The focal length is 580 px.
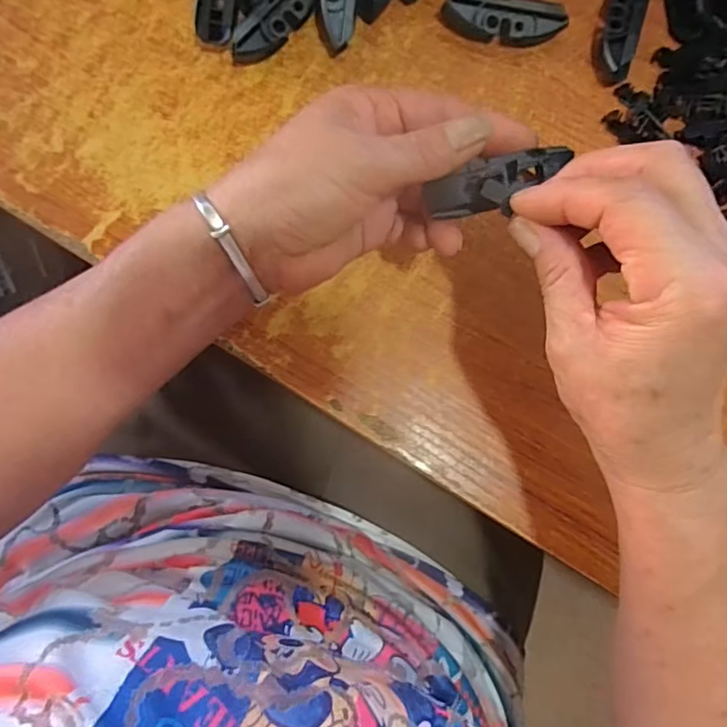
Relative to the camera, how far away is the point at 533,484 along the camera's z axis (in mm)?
338

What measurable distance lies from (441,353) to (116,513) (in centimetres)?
23.1

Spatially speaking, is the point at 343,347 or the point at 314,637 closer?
the point at 314,637

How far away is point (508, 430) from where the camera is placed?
1.114ft

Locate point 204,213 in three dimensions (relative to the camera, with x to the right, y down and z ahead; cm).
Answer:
(-6.6, -6.2, 24.5)

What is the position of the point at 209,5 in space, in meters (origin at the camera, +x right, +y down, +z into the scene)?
(-0.086, -0.200, 0.332)

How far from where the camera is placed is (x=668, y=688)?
241 millimetres

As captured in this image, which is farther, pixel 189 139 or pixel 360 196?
pixel 189 139

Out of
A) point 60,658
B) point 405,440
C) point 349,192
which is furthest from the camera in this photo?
point 405,440

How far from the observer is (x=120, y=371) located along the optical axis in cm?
25.9

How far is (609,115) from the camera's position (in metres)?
0.35

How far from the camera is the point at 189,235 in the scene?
24.6 centimetres

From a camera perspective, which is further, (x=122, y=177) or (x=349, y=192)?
(x=122, y=177)

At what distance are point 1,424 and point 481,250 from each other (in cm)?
25.9

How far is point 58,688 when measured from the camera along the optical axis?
18.7 centimetres

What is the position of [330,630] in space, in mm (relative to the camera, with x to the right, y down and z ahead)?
(-17, 134, 288)

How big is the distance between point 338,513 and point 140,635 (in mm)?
207

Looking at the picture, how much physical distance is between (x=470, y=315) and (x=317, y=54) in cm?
17.9

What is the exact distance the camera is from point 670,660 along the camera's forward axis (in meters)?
0.24

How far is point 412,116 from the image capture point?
27.0 centimetres

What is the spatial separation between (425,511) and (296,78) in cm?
30.9

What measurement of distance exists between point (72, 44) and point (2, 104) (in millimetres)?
52

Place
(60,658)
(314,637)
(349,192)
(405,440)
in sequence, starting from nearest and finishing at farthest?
(60,658) < (349,192) < (314,637) < (405,440)
